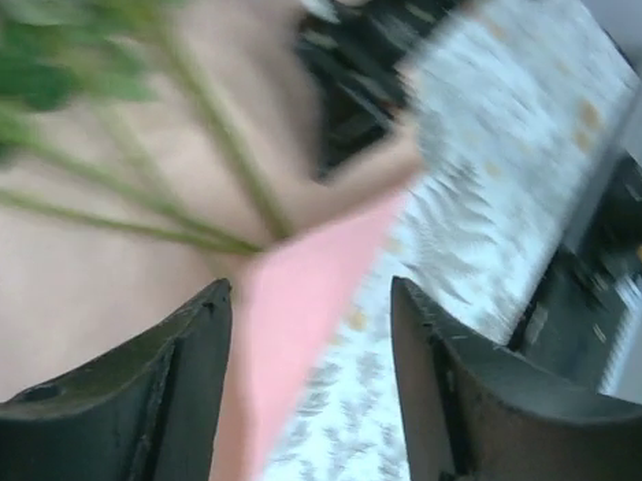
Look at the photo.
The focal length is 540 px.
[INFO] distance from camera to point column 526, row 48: 607 millimeters
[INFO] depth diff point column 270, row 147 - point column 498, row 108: -140 millimeters
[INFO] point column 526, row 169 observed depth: 572 millimeters
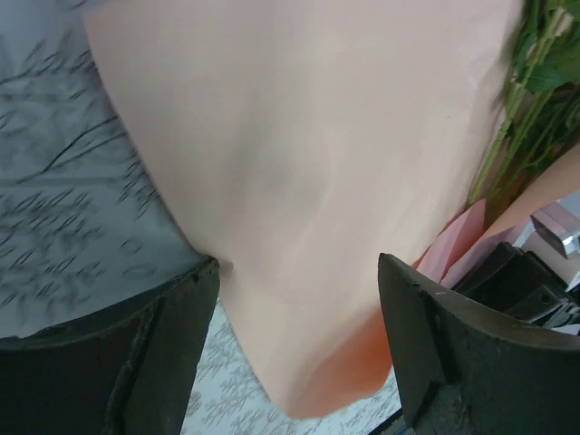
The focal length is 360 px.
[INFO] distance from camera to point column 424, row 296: 98 millimeters
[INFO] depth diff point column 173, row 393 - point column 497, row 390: 46 millimeters
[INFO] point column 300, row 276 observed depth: 204 millimeters
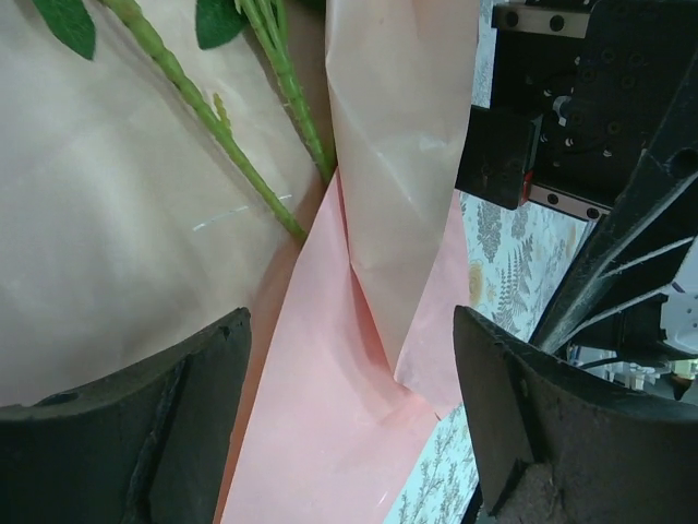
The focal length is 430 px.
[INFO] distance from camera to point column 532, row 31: 179 millimeters
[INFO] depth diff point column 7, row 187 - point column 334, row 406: -106 millimeters
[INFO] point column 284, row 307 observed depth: 177 millimeters
